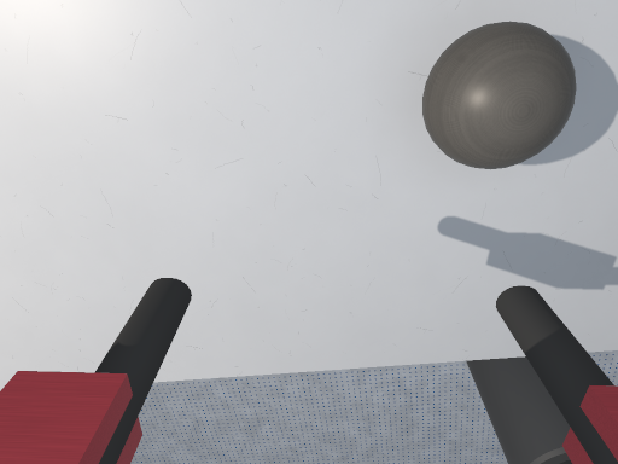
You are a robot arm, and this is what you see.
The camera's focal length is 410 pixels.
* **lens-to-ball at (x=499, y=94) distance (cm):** 17
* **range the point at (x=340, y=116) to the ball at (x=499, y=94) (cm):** 9
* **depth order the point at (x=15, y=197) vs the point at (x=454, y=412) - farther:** point at (x=454, y=412)
